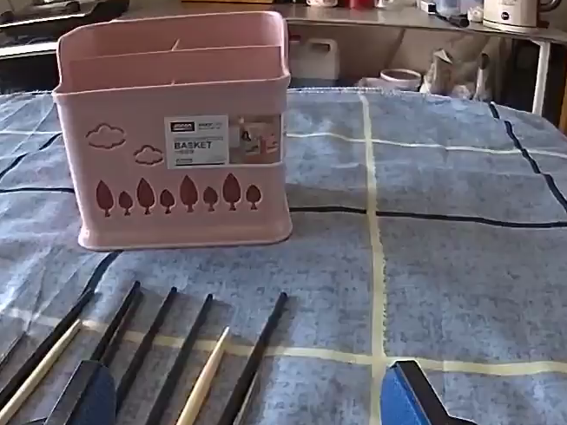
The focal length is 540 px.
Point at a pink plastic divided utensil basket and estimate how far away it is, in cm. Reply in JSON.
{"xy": [172, 107], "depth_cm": 30.6}
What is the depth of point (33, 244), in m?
0.35
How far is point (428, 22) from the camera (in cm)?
118.5
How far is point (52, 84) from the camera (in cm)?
147.4
